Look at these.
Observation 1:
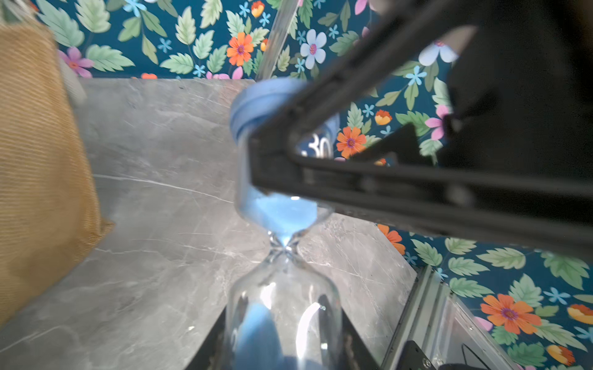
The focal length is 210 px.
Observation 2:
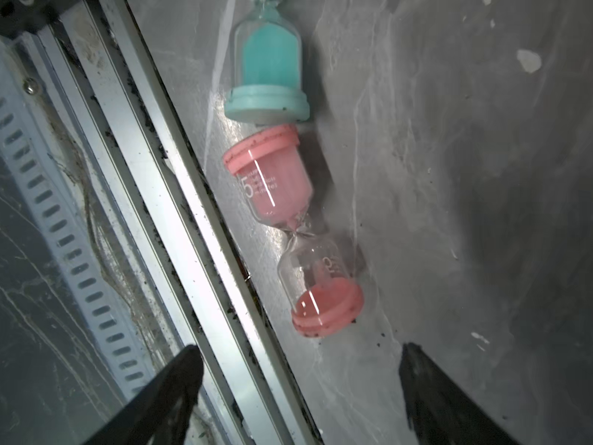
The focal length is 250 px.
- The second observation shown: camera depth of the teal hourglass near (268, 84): 11.0 centimeters.
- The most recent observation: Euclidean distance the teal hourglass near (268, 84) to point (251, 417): 21.0 centimeters.
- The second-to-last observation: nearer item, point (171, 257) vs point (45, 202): Point (45, 202).
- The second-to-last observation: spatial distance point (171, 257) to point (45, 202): 14.3 centimeters.
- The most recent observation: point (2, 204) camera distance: 18.0 centimeters.
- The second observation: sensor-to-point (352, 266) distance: 16.1 centimeters.
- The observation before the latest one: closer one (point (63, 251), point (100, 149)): Point (63, 251).
